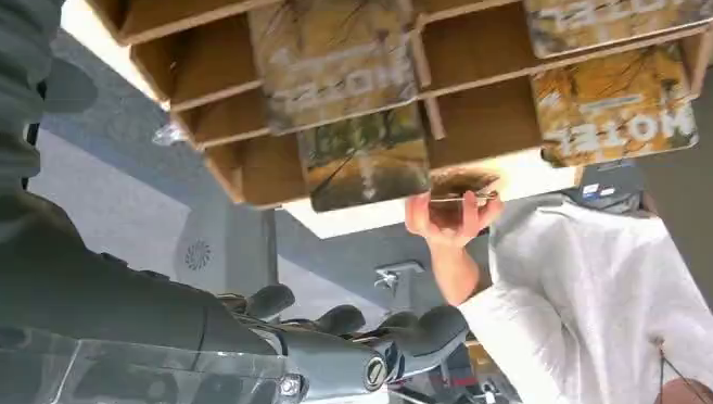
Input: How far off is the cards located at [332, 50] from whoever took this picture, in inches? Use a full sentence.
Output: The camera sees the cards located at [332, 50] at a depth of 7.1 in.
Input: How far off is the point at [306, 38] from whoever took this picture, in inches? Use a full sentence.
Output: The camera sees the point at [306, 38] at a depth of 7.2 in.
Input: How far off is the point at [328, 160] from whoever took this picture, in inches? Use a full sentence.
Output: The camera sees the point at [328, 160] at a depth of 9.0 in.
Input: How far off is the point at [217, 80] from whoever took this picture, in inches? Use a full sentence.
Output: The camera sees the point at [217, 80] at a depth of 8.0 in.
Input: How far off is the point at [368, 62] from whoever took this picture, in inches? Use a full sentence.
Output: The camera sees the point at [368, 62] at a depth of 7.0 in.
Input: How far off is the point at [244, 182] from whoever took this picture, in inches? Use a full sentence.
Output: The camera sees the point at [244, 182] at a depth of 9.9 in.
